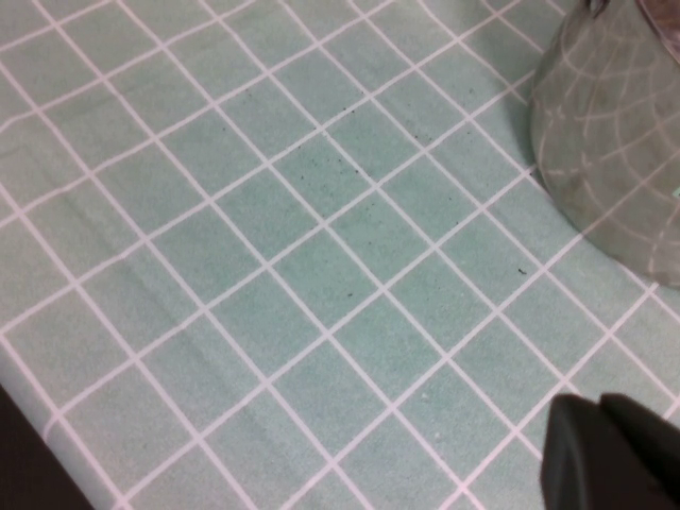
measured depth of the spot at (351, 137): 378 mm
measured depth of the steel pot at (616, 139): 320 mm
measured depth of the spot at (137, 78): 368 mm
